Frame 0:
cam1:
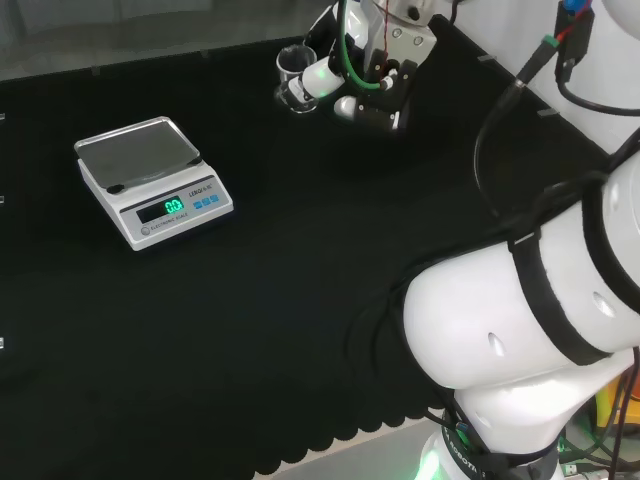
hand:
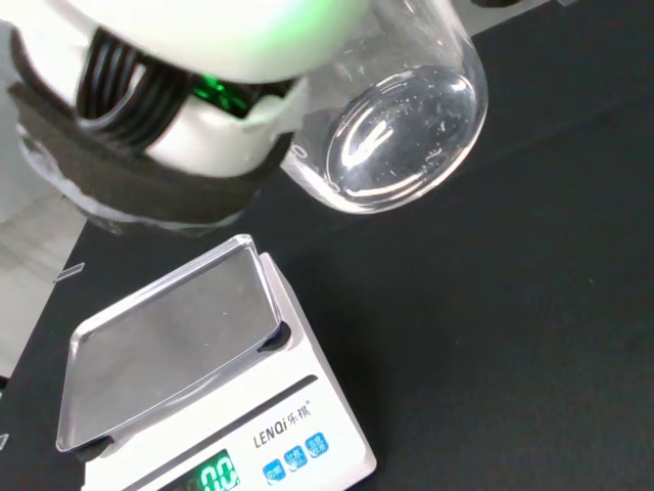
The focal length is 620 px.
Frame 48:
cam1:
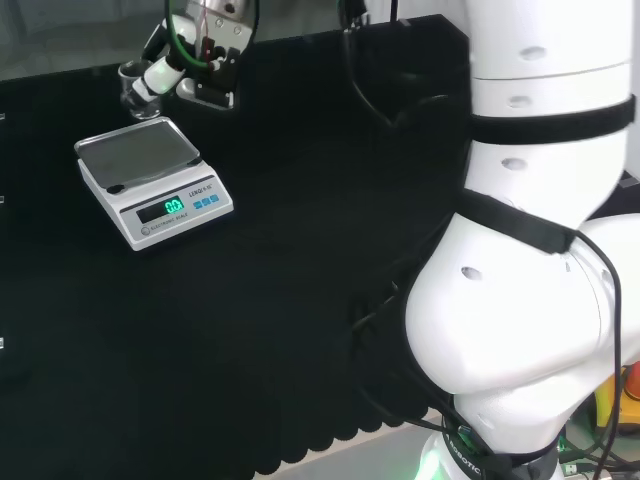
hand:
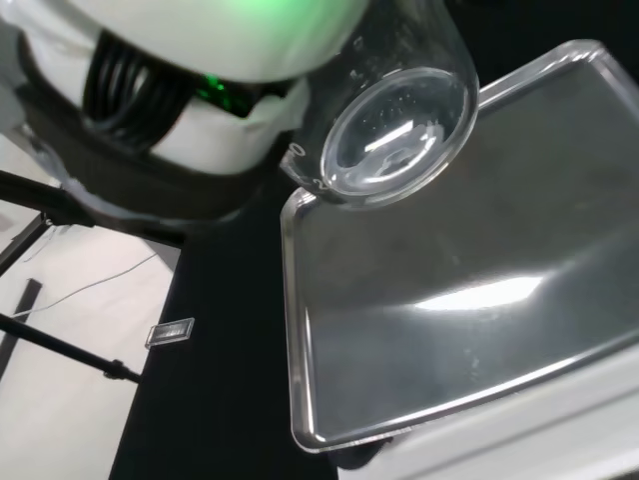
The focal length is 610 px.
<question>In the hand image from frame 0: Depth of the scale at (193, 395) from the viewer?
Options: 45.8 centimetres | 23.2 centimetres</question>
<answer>45.8 centimetres</answer>
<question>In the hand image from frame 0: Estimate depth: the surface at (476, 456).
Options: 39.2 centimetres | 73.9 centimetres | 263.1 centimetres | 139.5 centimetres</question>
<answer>39.2 centimetres</answer>
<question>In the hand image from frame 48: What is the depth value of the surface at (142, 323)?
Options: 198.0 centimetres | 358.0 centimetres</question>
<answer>198.0 centimetres</answer>
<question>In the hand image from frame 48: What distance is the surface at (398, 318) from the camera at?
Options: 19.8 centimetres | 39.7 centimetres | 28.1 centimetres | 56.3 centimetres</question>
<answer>28.1 centimetres</answer>
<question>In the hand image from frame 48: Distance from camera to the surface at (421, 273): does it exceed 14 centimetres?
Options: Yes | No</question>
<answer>Yes</answer>
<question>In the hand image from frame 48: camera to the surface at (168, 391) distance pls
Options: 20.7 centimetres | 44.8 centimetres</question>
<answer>44.8 centimetres</answer>
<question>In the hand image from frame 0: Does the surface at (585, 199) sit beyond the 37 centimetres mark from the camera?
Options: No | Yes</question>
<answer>Yes</answer>
